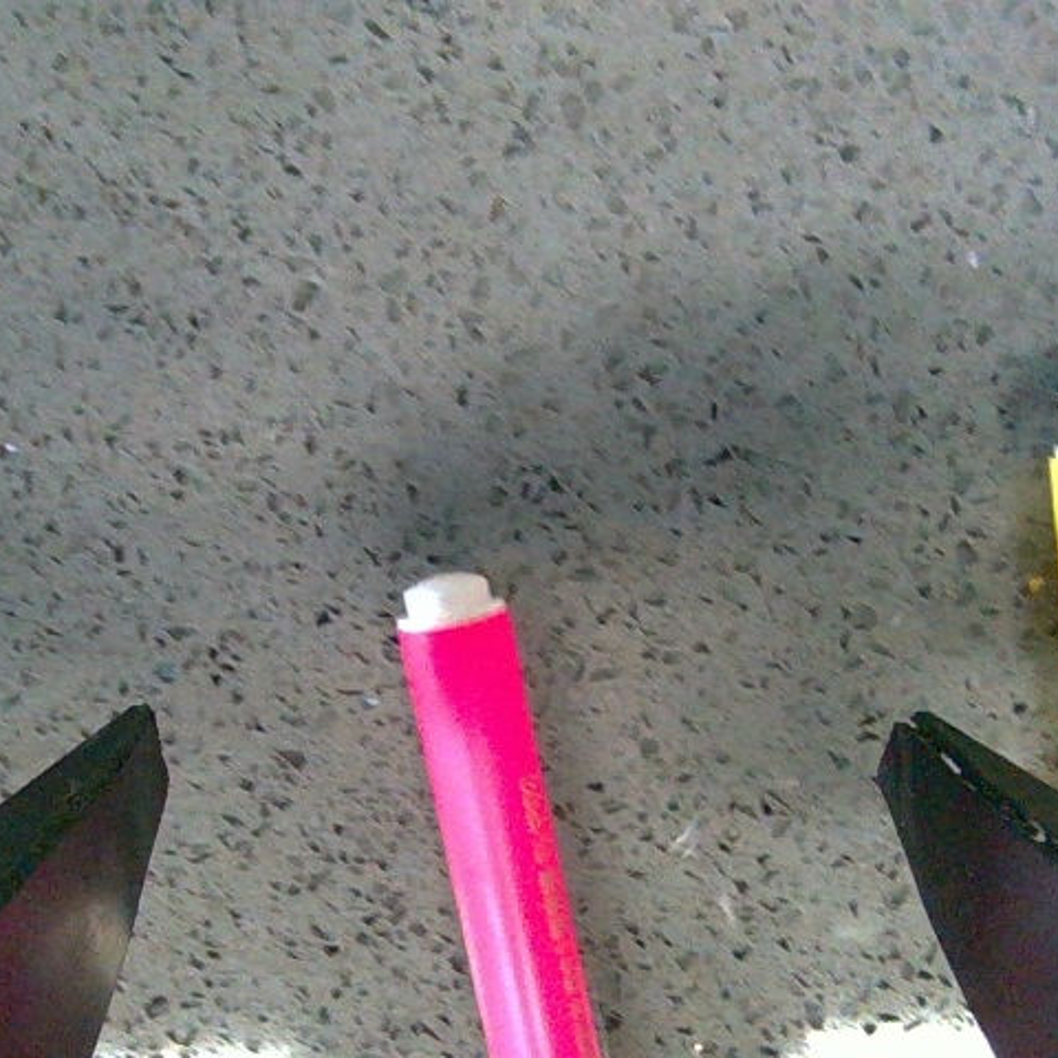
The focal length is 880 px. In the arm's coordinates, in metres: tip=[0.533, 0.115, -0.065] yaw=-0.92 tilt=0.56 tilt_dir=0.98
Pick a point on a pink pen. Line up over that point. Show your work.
Pink pen: at (457, 629)
Spot straight below the gripper: (516, 713)
Error right in the picture: about -0.009 m
Error up in the picture: about 0.010 m
Picture right, in the arm's axes = (cos(yaw), sin(yaw)) = (cos(-0.92), sin(-0.92)) = (0.606, -0.796)
Picture up, in the arm's axes = (-sin(yaw), cos(yaw)) = (0.796, 0.606)
Move = error right * picture right + error up * picture up = -0.009 * (0.606, -0.796) + 0.010 * (0.796, 0.606) = (0.003, 0.013) m
Goal = tip + move = (0.533, 0.115) + (0.003, 0.013) = (0.536, 0.128) m
Length of the move = sqrt(0.003^2 + 0.013^2) = 0.013 m
Lined up before moving (within 0.02 m)? 0.013 < 0.02, so yes
